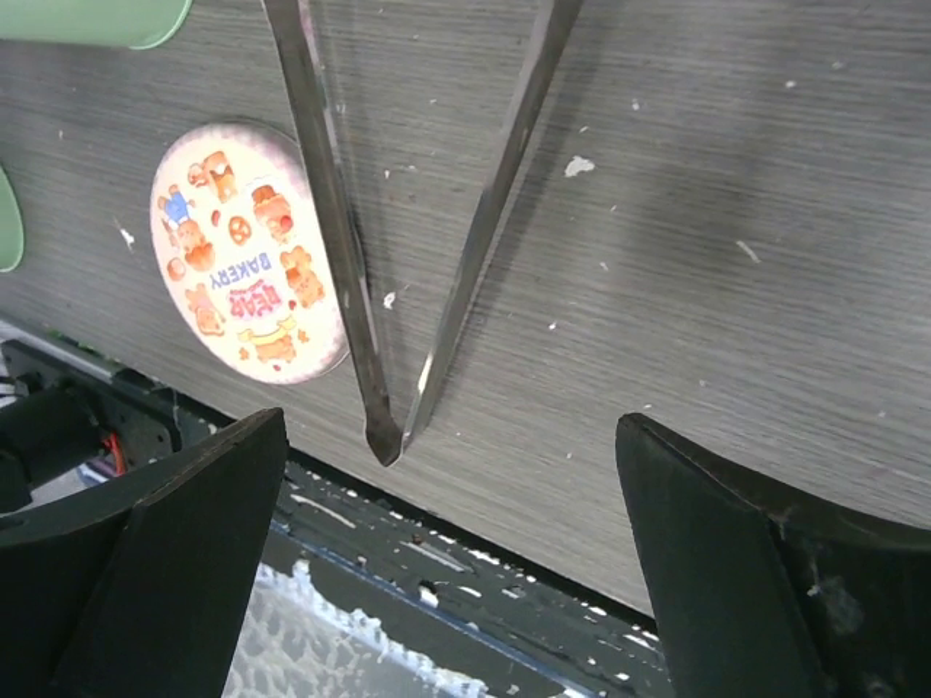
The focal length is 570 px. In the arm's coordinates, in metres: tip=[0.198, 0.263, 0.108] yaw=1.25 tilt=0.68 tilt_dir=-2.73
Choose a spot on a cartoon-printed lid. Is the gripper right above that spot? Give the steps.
Cartoon-printed lid: pixel (237, 243)
Where the gripper would land: (568, 318)
Error right in the picture ≈ -0.164 m
Error up in the picture ≈ 0.019 m
Picture right, in the arm's axes = (cos(yaw), sin(yaw)) = (cos(1.25), sin(1.25)) = (0.315, 0.949)
Picture up, in the arm's axes = (-sin(yaw), cos(yaw)) = (-0.949, 0.315)
Move = error right × picture right + error up × picture up = -0.164 × (0.315, 0.949) + 0.019 × (-0.949, 0.315) = (-0.070, -0.150) m
New position = tip + move = (0.198, 0.263) + (-0.070, -0.150) = (0.128, 0.113) m
Distance to move = √((-0.070)² + (-0.150)²) = 0.166 m
Lined up (within 0.02 m)? 0.166 ≥ 0.02, so no
